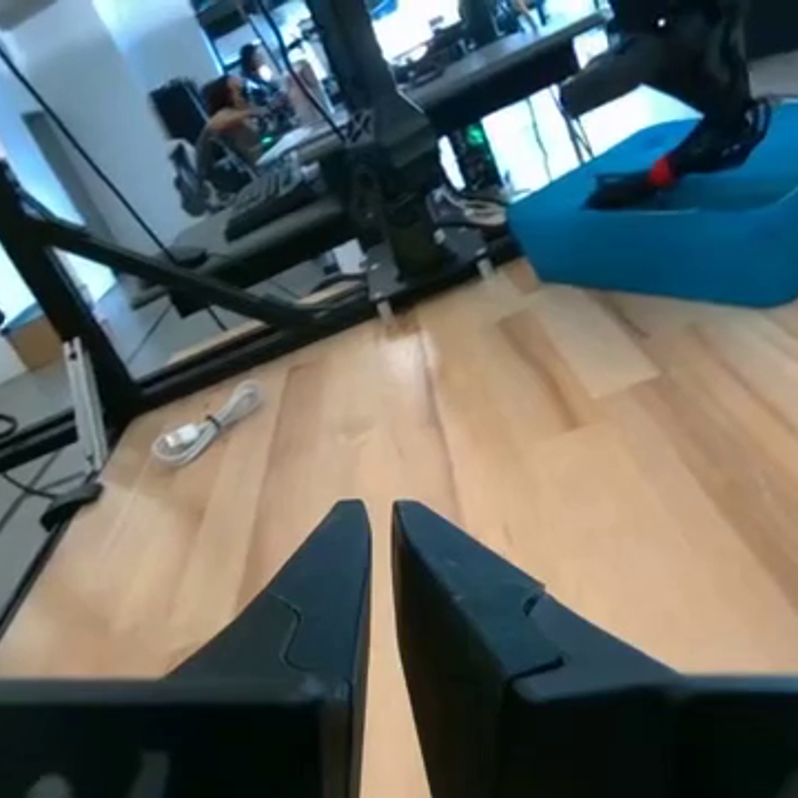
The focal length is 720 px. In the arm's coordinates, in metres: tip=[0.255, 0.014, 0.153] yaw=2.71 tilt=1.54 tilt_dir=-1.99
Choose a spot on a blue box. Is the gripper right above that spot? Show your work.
Blue box: at (754, 229)
Spot straight below the gripper: below the image
Offset right in the image: about 0.219 m
Offset up in the image: about 0.328 m
Image right, in the arm's axes = (cos(yaw), sin(yaw)) = (cos(2.71), sin(2.71)) = (-0.908, 0.418)
Image up, in the arm's axes = (-sin(yaw), cos(yaw)) = (-0.418, -0.908)
Move = offset right * image right + offset up * image up = 0.219 * (-0.908, 0.418) + 0.328 * (-0.418, -0.908) = (-0.336, -0.206) m
Goal = tip + move = (0.255, 0.014) + (-0.336, -0.206) = (-0.081, -0.192) m
Length of the move = sqrt((-0.336)^2 + (-0.206)^2) = 0.394 m
Lined up (within 0.02 m)? 0.394 >= 0.02, so no
